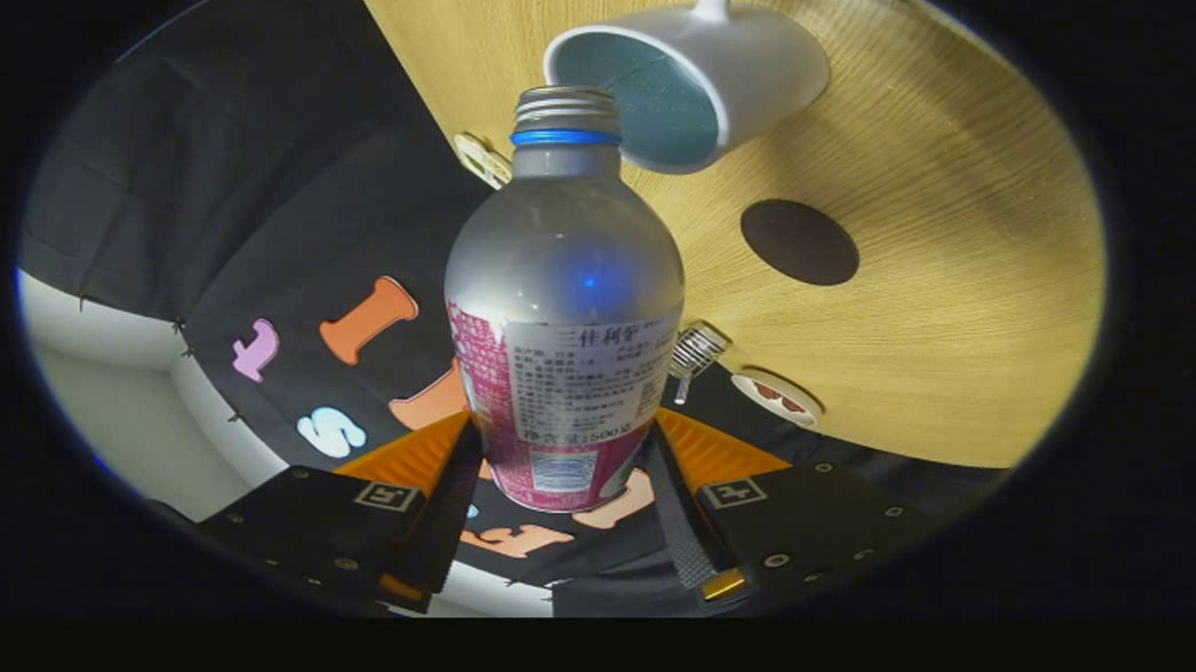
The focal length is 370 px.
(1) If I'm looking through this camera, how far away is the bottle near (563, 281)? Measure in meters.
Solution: 0.077 m
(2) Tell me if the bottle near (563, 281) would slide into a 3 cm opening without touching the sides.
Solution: No
